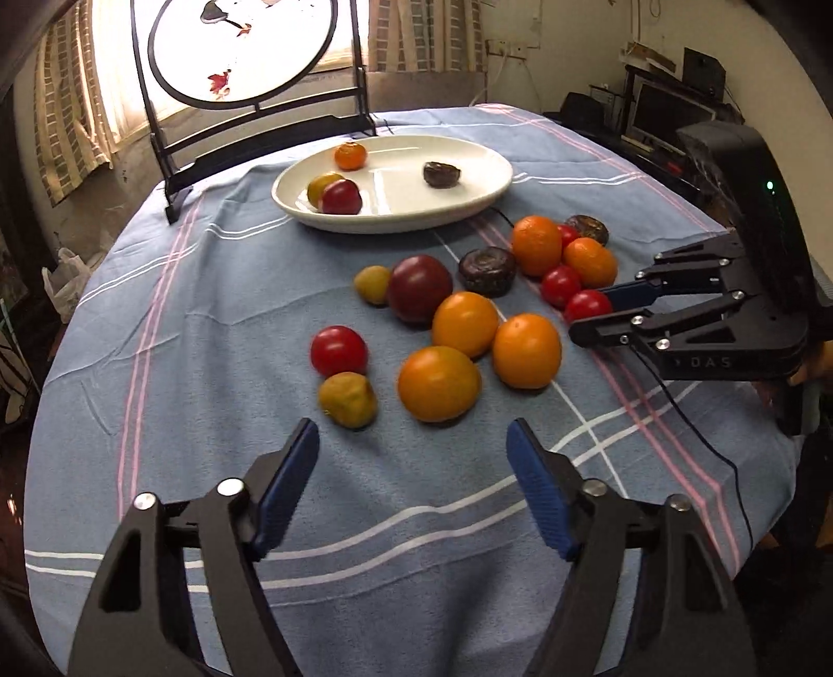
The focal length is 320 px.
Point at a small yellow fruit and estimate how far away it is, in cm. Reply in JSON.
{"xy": [345, 396], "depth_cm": 14.5}
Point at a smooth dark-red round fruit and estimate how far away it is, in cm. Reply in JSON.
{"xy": [420, 283], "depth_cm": 17.8}
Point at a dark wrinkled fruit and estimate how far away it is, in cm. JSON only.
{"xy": [487, 271], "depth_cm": 20.6}
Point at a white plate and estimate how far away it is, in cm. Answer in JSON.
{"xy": [397, 200], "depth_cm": 30.1}
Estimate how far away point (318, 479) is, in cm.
13.7
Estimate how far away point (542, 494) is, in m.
0.075
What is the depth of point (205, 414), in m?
0.149
